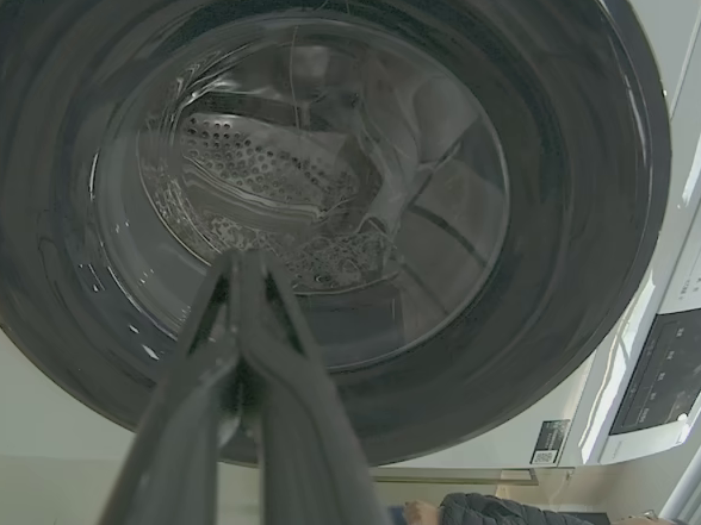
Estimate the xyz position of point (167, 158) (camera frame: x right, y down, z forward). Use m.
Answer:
(-0.131, -0.076, 0.407)

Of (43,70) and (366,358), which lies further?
(366,358)

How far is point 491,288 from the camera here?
17.50 inches

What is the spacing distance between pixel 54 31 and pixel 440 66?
227 mm

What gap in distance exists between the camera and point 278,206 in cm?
45.0

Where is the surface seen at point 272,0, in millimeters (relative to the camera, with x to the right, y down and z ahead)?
(-42, -146, 318)

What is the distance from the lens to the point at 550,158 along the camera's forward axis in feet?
1.232

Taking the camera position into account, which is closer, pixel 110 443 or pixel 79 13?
pixel 79 13

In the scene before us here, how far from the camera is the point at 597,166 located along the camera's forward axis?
373 mm

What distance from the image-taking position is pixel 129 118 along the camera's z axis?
0.370m

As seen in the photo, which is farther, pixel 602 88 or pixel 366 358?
pixel 366 358

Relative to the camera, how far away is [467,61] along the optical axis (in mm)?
340

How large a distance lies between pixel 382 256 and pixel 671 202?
0.665 feet

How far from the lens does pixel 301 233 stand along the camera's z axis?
1.521 ft

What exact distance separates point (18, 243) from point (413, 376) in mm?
326

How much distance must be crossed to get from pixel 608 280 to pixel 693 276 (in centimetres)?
13.3

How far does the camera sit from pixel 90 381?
1.490 ft

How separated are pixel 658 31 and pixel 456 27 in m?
0.123

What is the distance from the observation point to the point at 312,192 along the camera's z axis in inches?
17.42

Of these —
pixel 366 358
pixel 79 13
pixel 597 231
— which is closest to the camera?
pixel 79 13

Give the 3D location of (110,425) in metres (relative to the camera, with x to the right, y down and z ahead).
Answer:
(-0.225, 0.156, 0.524)

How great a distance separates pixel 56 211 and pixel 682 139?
1.393ft

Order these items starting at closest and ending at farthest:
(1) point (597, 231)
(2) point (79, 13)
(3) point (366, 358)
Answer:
1. (2) point (79, 13)
2. (1) point (597, 231)
3. (3) point (366, 358)
